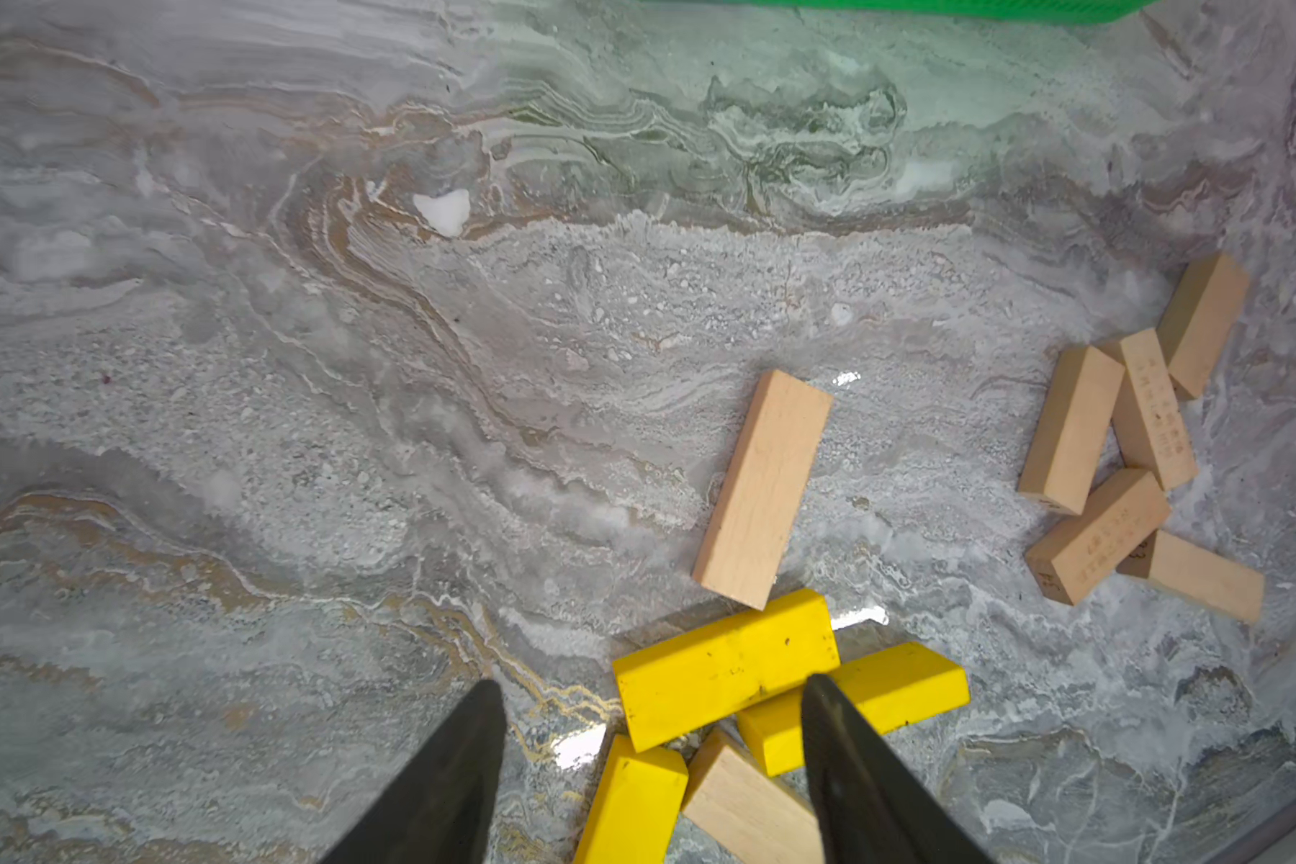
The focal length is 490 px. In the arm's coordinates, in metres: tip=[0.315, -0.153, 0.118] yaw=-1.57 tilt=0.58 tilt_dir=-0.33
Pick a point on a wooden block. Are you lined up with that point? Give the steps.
Wooden block: pixel (786, 418)
Going straight down, the gripper lands at: (600, 576)
Offset right in the image ≈ 0.076 m
Offset up in the image ≈ 0.060 m
Image right, in the arm's axes = (cos(yaw), sin(yaw)) = (cos(-1.57), sin(-1.57)) = (0.001, -1.000)
Image up, in the arm's axes = (-sin(yaw), cos(yaw)) = (1.000, 0.001)
Move = offset right × image right + offset up × image up = 0.076 × (0.001, -1.000) + 0.060 × (1.000, 0.001) = (0.060, -0.076) m
Goal = tip + move = (0.315, -0.153) + (0.060, -0.076) = (0.375, -0.229) m
Length of the move = √(0.060² + (-0.076)²) = 0.097 m
Lined up (within 0.02 m)? 0.097 ≥ 0.02, so no
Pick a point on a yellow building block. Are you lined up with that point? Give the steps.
Yellow building block: pixel (633, 814)
Going straight down, the gripper lands at: (600, 576)
Offset right in the image ≈ 0.011 m
Offset up in the image ≈ -0.080 m
Image right, in the arm's axes = (cos(yaw), sin(yaw)) = (cos(-1.57), sin(-1.57)) = (0.001, -1.000)
Image up, in the arm's axes = (-sin(yaw), cos(yaw)) = (1.000, 0.001)
Move = offset right × image right + offset up × image up = 0.011 × (0.001, -1.000) + (-0.080) × (1.000, 0.001) = (-0.080, -0.011) m
Goal = tip + move = (0.315, -0.153) + (-0.080, -0.011) = (0.235, -0.164) m
Length of the move = √((-0.080)² + (-0.011)²) = 0.081 m
Lined up (within 0.02 m)? 0.081 ≥ 0.02, so no
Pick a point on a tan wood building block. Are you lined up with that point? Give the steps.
Tan wood building block: pixel (1070, 436)
Going straight down, the gripper lands at: (600, 576)
Offset right in the image ≈ 0.222 m
Offset up in the image ≈ 0.054 m
Image right, in the arm's axes = (cos(yaw), sin(yaw)) = (cos(-1.57), sin(-1.57)) = (0.001, -1.000)
Image up, in the arm's axes = (-sin(yaw), cos(yaw)) = (1.000, 0.001)
Move = offset right × image right + offset up × image up = 0.222 × (0.001, -1.000) + 0.054 × (1.000, 0.001) = (0.054, -0.222) m
Goal = tip + move = (0.315, -0.153) + (0.054, -0.222) = (0.369, -0.375) m
Length of the move = √(0.054² + (-0.222)²) = 0.228 m
Lined up (within 0.02 m)? 0.228 ≥ 0.02, so no
